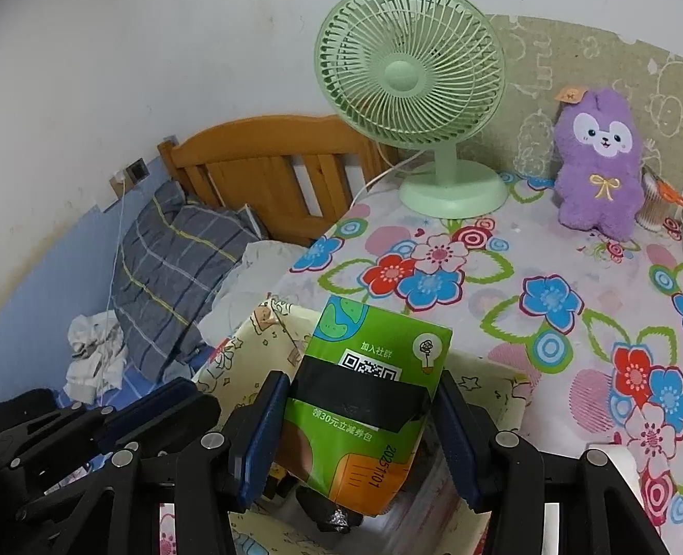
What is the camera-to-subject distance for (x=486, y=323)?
0.29 meters

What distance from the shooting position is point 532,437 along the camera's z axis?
196 millimetres

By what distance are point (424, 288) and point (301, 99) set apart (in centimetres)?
53.1

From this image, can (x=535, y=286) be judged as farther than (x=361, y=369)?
Yes

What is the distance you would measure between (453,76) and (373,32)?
9.3 centimetres

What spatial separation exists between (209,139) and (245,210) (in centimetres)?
26.3

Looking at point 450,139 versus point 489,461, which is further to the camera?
point 450,139

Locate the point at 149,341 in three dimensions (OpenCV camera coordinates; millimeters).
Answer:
(-529, 166, 745)

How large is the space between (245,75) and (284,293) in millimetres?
608

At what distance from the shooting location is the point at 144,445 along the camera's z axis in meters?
0.10

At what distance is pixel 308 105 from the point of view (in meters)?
0.63

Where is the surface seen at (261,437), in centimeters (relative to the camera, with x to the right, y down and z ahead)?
(-2.3, 4.5, 8.1)

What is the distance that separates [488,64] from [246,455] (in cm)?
36.2

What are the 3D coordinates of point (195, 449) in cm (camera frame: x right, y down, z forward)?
(-4.0, 4.5, 7.0)

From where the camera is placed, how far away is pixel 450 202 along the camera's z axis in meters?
0.42

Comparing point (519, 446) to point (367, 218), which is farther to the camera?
point (367, 218)

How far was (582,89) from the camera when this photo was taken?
301mm

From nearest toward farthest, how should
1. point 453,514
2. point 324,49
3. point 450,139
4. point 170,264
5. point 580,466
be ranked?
point 580,466, point 453,514, point 324,49, point 450,139, point 170,264

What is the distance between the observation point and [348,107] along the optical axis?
35.3 centimetres

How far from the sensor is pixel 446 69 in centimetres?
25.8

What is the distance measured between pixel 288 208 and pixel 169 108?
62.1 centimetres

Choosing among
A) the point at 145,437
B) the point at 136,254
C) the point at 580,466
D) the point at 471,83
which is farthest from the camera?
the point at 136,254

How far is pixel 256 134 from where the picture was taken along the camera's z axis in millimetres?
743
